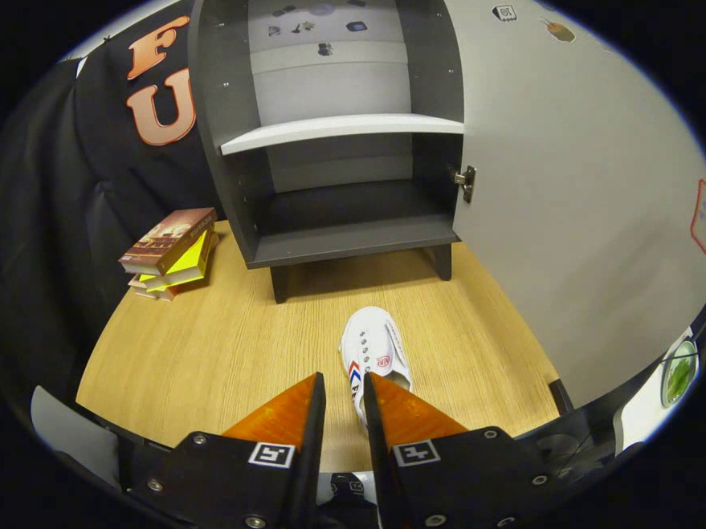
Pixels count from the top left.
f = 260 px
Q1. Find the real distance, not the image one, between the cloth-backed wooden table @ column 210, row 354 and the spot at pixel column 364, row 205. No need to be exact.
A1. 14 cm

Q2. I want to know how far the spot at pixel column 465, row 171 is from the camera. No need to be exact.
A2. 10 cm

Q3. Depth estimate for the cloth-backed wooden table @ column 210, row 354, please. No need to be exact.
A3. 12 cm

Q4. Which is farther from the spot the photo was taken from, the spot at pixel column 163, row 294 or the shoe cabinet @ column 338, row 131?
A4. The spot at pixel column 163, row 294

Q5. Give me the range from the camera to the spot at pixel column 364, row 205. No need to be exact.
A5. 17 cm

